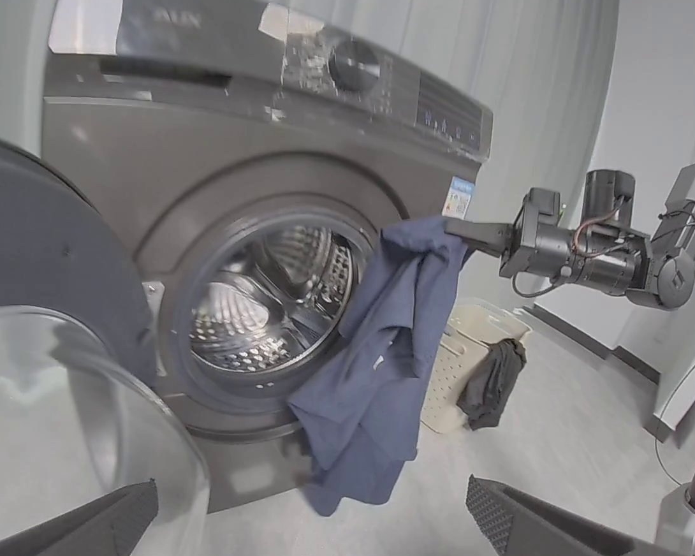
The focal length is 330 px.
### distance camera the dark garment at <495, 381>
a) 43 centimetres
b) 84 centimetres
b)

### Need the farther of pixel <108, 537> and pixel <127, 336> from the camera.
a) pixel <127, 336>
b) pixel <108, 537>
a)

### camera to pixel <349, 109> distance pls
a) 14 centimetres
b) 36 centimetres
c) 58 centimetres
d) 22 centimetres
b)

